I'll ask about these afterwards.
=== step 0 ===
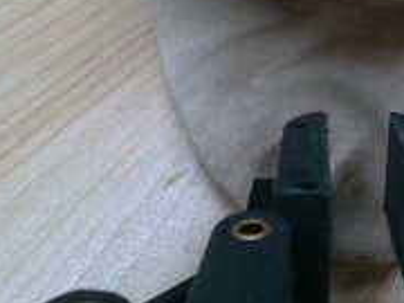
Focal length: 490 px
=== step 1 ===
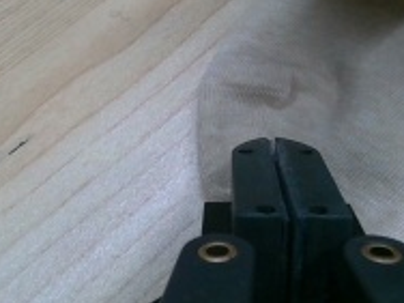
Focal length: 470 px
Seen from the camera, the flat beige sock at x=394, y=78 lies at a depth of 4.7 inches.
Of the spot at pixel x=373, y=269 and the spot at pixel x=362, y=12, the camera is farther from the spot at pixel x=362, y=12.
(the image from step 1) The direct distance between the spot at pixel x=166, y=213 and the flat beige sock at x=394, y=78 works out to 2.7 inches.
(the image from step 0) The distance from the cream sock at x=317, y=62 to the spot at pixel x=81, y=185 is 2.5 inches.
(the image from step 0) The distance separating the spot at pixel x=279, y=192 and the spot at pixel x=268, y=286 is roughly 0.7 inches.
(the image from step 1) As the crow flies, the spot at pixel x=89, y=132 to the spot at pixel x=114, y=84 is 0.7 inches.
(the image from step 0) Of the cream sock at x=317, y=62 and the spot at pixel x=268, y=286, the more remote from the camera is the cream sock at x=317, y=62.
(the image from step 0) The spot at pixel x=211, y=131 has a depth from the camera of 4.5 inches.
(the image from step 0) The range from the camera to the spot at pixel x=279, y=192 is 2.7 inches.
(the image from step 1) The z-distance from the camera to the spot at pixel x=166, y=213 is 4.6 inches.
